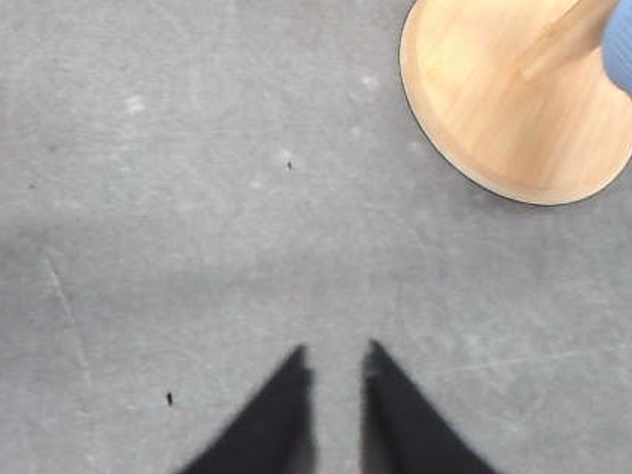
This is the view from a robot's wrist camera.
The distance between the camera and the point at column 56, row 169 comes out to thirty-two centimetres.
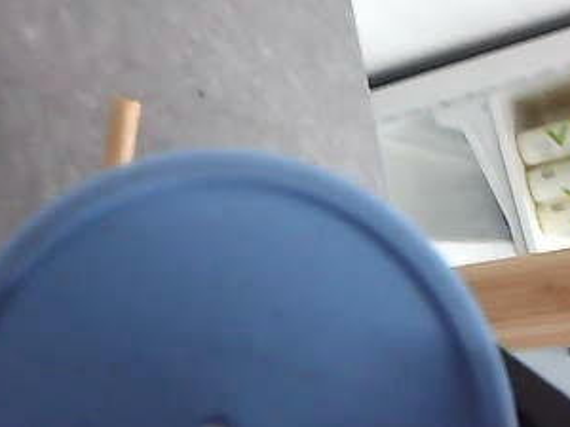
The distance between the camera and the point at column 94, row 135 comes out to fifty-five centimetres.
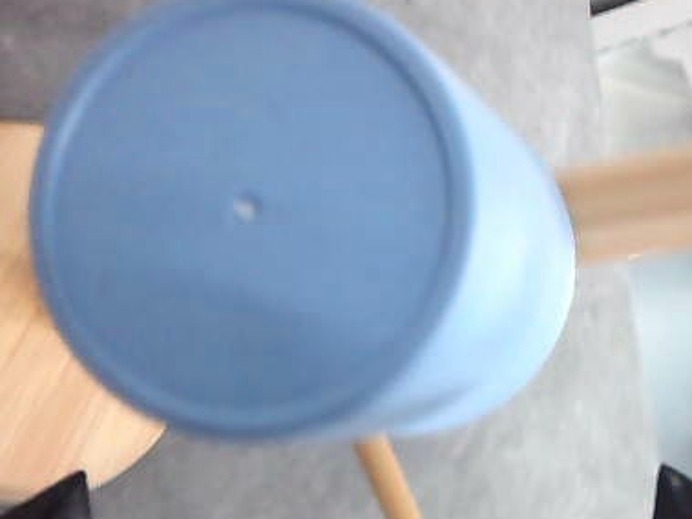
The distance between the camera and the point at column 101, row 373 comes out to twelve centimetres.
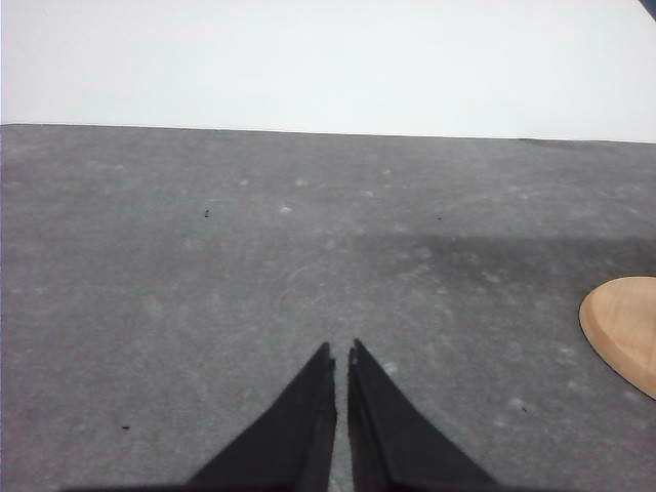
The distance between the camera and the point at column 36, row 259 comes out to thirty-seven centimetres.
